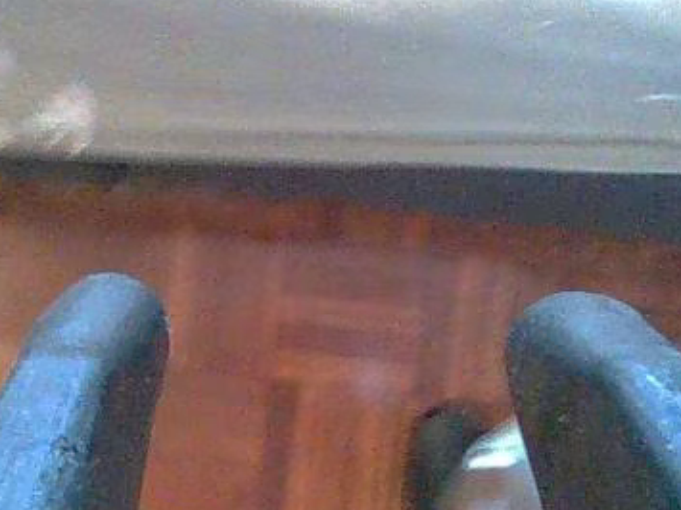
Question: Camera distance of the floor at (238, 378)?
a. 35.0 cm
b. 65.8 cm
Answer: b.

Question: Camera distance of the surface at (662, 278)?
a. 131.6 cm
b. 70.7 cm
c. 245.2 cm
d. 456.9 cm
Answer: b.

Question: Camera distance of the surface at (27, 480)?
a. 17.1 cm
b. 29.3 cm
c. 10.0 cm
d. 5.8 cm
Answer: d.

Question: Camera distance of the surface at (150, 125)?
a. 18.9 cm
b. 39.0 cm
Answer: b.

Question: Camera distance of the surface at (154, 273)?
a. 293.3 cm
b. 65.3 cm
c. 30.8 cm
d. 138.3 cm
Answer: b.

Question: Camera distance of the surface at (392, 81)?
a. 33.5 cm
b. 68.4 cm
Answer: a.

